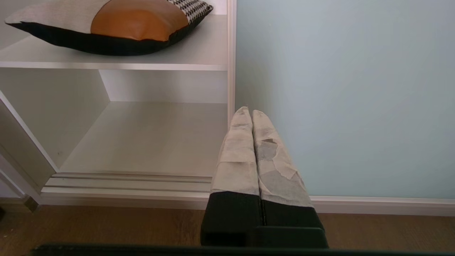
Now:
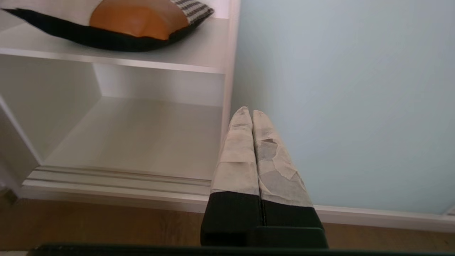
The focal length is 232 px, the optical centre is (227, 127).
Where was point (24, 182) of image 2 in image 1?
[42, 190]
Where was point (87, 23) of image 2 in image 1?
[89, 31]
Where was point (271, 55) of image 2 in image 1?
[273, 48]
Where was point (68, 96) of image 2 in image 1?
[77, 103]
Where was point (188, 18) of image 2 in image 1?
[188, 17]
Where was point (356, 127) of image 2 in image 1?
[365, 114]
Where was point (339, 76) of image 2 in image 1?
[344, 64]
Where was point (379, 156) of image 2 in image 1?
[391, 143]
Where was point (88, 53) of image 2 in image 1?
[92, 60]
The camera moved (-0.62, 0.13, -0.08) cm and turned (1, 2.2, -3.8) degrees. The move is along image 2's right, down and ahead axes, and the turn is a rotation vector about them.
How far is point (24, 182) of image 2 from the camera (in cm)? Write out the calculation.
Match in image 1: (42, 190)
Lens distortion: small
Corrected for the turn = (42, 190) rotated by (-1, -2.2, 3.8) degrees = (22, 183)
Parallax in x = 22 - 24 = -2 px, too small to triangulate
Estimated depth ~ 78.1 cm
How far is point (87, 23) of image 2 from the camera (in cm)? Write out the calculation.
Match in image 1: (89, 31)
Lens distortion: small
Corrected for the turn = (89, 31) rotated by (-1, -2.2, 3.8) degrees = (84, 24)
Parallax in x = 84 - 87 = -3 px, too small to triangulate
Estimated depth ~ 53.7 cm
